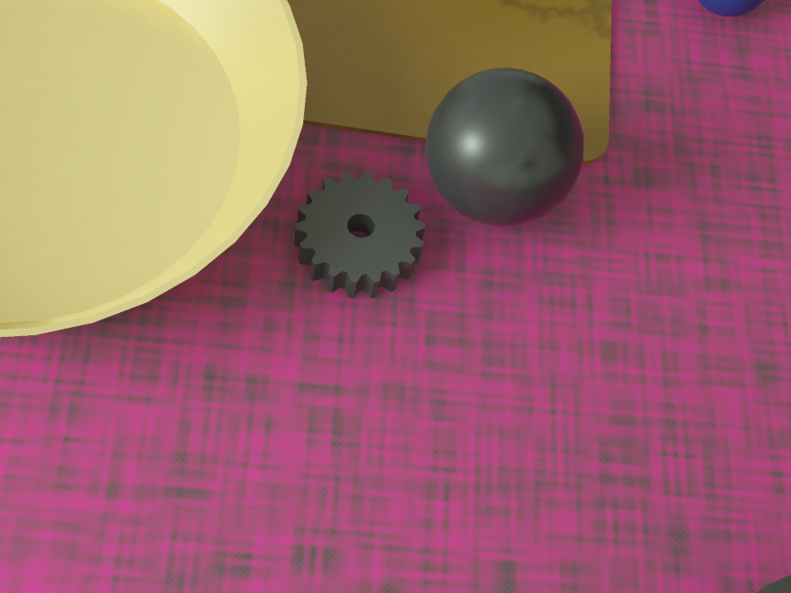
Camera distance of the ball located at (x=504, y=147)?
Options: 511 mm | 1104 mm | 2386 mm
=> 511 mm
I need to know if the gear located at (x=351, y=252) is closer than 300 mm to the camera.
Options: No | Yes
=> No
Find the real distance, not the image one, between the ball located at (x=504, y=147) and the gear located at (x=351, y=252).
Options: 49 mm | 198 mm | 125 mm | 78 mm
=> 78 mm
